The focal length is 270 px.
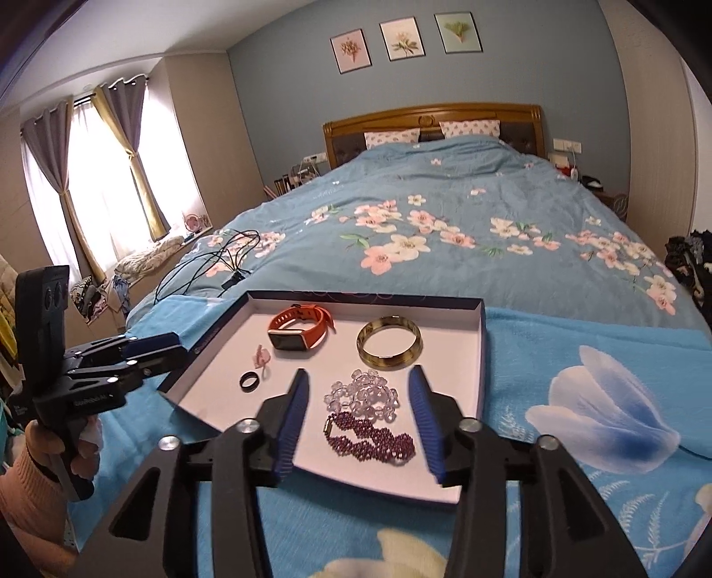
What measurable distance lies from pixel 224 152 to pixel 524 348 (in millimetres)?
2885

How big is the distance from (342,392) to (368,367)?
35 mm

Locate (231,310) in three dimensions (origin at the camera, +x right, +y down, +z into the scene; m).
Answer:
(-0.165, 0.004, 0.331)

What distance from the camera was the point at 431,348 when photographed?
0.25m

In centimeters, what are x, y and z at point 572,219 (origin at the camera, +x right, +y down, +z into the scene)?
(66.0, -27.0, 61.4)

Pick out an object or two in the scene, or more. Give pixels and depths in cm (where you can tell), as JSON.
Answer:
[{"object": "purple bead bracelet", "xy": [371, 440]}, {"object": "black ring", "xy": [249, 381]}, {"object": "orange watch", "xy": [299, 332], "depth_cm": 26.6}, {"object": "shallow white tray", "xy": [454, 365], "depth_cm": 22.5}, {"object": "tortoiseshell bangle", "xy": [389, 343]}, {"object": "pink ring", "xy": [261, 357]}]

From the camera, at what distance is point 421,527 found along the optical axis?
126mm

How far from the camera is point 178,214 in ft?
7.00

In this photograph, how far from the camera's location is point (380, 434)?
188 millimetres

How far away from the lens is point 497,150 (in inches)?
52.03

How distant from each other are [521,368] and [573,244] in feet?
1.75

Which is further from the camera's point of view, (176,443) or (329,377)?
(329,377)

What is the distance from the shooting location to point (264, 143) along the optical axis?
2367 millimetres

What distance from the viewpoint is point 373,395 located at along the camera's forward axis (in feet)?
0.71

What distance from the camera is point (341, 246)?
1.877 feet

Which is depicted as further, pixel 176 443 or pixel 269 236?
pixel 269 236

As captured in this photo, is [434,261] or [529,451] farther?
[434,261]

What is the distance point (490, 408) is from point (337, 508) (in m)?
0.13
